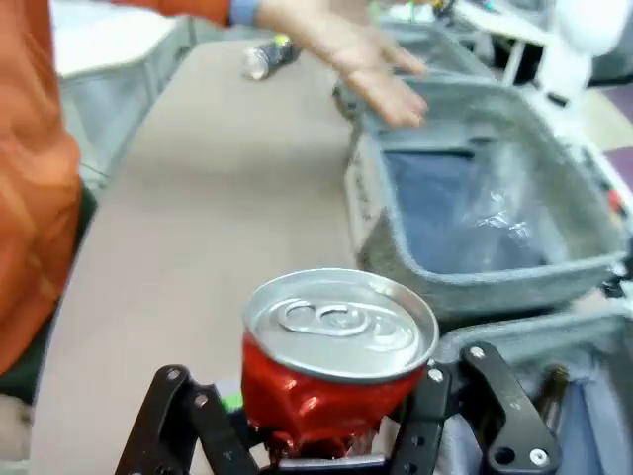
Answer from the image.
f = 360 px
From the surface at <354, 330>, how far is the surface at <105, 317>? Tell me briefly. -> Estimated: 0.287 meters.
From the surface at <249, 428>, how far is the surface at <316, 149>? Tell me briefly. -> Estimated: 0.401 meters.
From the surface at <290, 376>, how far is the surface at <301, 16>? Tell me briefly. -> Estimated: 0.296 meters.
